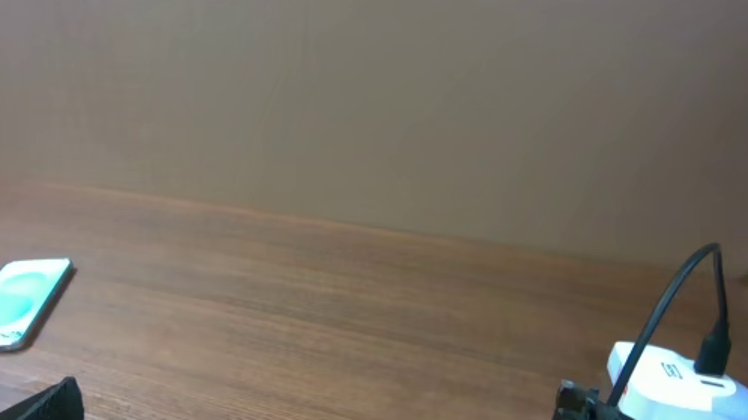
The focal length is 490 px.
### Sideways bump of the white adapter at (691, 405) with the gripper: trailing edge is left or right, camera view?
left

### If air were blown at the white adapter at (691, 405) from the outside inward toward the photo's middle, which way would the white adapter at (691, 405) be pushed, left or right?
left

